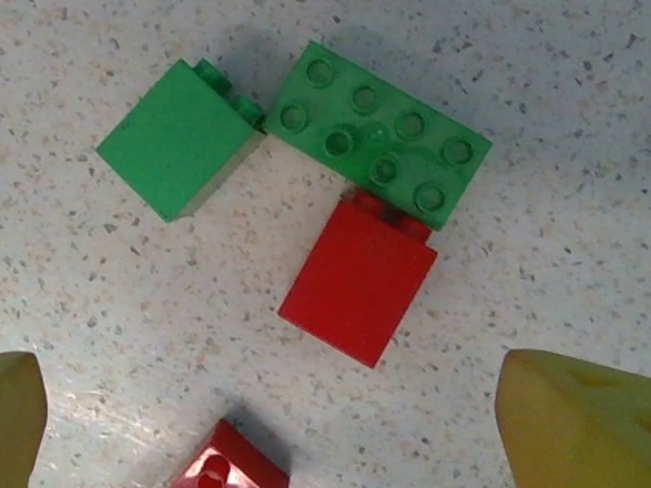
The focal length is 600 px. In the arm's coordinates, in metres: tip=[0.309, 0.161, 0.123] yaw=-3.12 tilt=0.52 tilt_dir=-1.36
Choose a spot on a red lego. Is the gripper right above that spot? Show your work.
Red lego: at (369, 264)
Where the gripper would land: (298, 295)
Offset right in the image ≈ 0.020 m
Offset up in the image ≈ 0.009 m
Image right, in the arm's axes = (cos(yaw), sin(yaw)) = (cos(-3.12), sin(-3.12)) = (-1.000, -0.022)
Image up, in the arm's axes = (-sin(yaw), cos(yaw)) = (0.022, -1.000)
Move = offset right × image right + offset up × image up = 0.020 × (-1.000, -0.022) + 0.009 × (0.022, -1.000) = (-0.020, -0.009) m
Target = tip + move = (0.309, 0.161) + (-0.020, -0.009) = (0.289, 0.152) m
Distance to move = √((-0.020)² + (-0.009)²) = 0.022 m
Lined up (within 0.02 m)? 0.022 ≥ 0.02, so no
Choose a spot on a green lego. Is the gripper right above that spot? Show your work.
Green lego: at (399, 149)
Where the gripper would land: (298, 295)
Offset right in the image ≈ 0.030 m
Offset up in the image ≈ 0.042 m
Image right, in the arm's axes = (cos(yaw), sin(yaw)) = (cos(-3.12), sin(-3.12)) = (-1.000, -0.022)
Image up, in the arm's axes = (-sin(yaw), cos(yaw)) = (0.022, -1.000)
Move = offset right × image right + offset up × image up = 0.030 × (-1.000, -0.022) + 0.042 × (0.022, -1.000) = (-0.029, -0.043) m
Target = tip + move = (0.309, 0.161) + (-0.029, -0.043) = (0.280, 0.118) m
Distance to move = √((-0.029)² + (-0.043)²) = 0.052 m
Lined up (within 0.02 m)? 0.052 ≥ 0.02, so no
